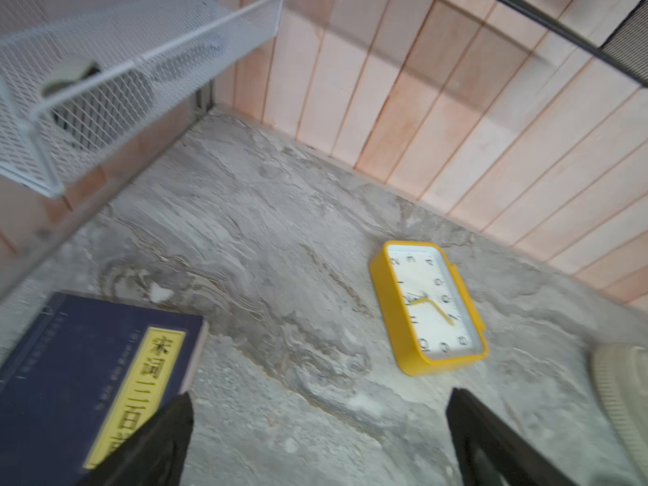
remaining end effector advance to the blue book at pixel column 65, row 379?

8 cm.

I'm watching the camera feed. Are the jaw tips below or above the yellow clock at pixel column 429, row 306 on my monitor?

Below.

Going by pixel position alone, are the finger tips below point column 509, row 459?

No.

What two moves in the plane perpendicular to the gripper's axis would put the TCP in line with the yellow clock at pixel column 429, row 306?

13 cm to the right and 11 cm down.

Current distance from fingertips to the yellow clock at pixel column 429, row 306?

26 cm.

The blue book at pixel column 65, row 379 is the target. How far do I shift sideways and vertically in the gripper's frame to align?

19 cm to the left and 8 cm down.

